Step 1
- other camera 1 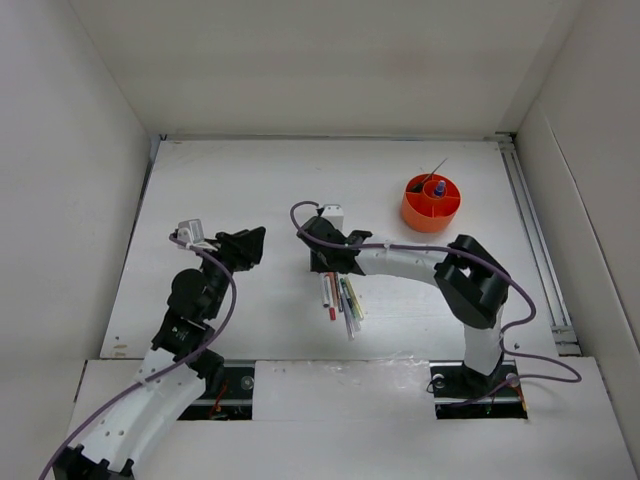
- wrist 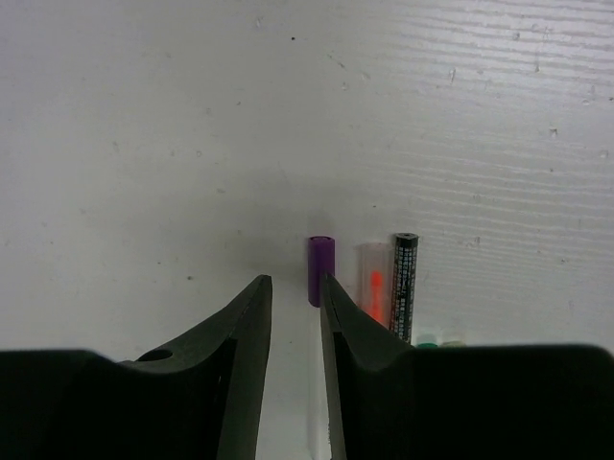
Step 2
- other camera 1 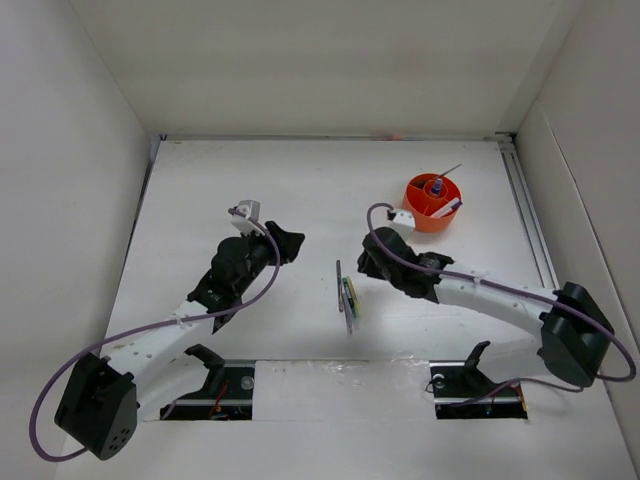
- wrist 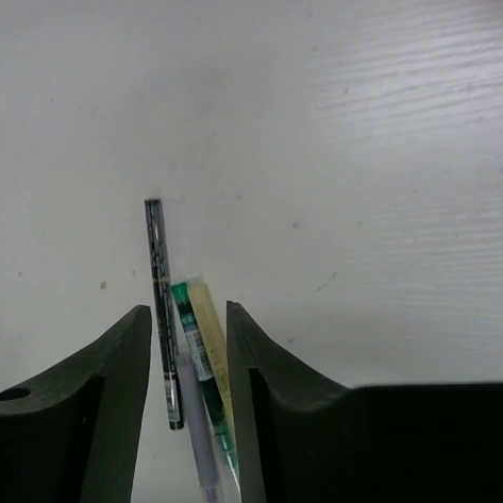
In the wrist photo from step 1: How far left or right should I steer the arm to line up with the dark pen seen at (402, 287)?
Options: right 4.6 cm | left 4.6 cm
right 4.6 cm
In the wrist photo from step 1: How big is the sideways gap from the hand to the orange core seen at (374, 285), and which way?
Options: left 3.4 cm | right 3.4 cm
right 3.4 cm
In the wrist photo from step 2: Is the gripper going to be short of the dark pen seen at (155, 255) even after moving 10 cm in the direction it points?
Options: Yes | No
No
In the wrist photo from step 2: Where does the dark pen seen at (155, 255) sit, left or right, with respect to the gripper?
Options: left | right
left
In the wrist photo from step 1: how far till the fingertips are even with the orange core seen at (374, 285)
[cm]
0.9 cm
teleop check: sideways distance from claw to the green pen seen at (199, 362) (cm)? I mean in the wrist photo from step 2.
right 0.3 cm
